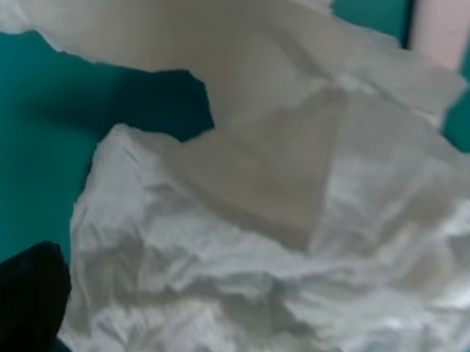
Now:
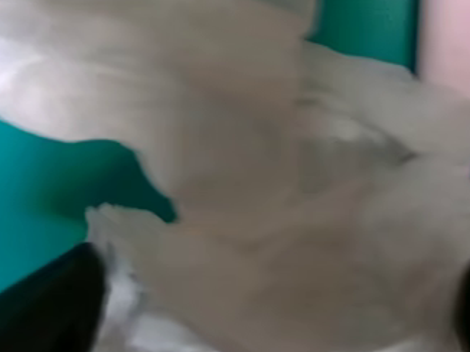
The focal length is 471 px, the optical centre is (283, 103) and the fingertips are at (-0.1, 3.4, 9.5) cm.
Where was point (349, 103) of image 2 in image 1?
[355, 61]
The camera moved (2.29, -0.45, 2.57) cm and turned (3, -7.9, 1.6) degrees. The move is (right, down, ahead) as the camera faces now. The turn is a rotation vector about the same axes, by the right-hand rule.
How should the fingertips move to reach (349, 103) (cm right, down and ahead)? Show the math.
Match in image 1: (355, 61)
Lens distortion: small
Corrected for the turn = (355, 61) rotated by (-3, 7.9, -1.6) degrees = (422, 82)
Disparity in x = 422 - 349 = 73 px
Pixels from centre = 422 - 283 = 139 px
Depth = (focal length × move right - pixels from centre × move ahead) / disparity = (471 × 2.29 - 139 × 2.57) / 73 = (1078.59 - 357.23) / 73 = 721.36 / 73 = 9.9 cm
Right of the camera = (x - centre x) × depth / focal length = (349 - 283) × 9.9 / 471 = 1.4 cm
Down from the camera = (y - centre y) × depth / focal length = (103 - 103) × 9.9 / 471 = 0.0 cm
Offset = (right, down, depth) - fingertips = (1.4, 0.0, 9.9) - (-0.1, 3.4, 9.5) = (1.5, -3.4, 0.4) cm
Would closing now pinch that exact spot? no
